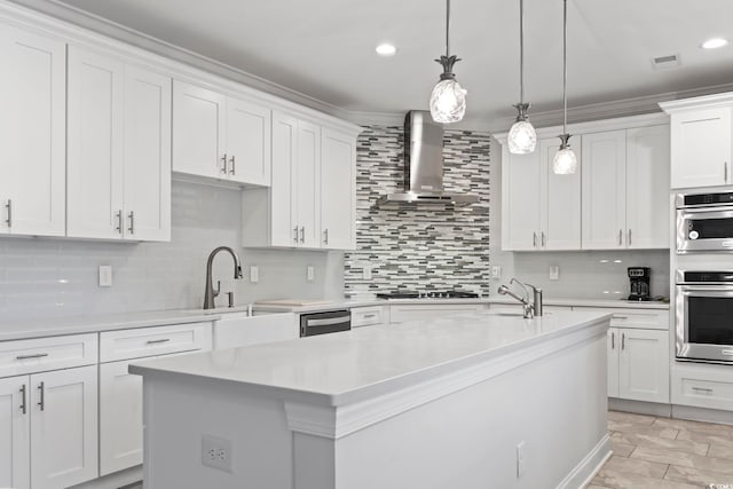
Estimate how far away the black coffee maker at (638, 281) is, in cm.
517.2
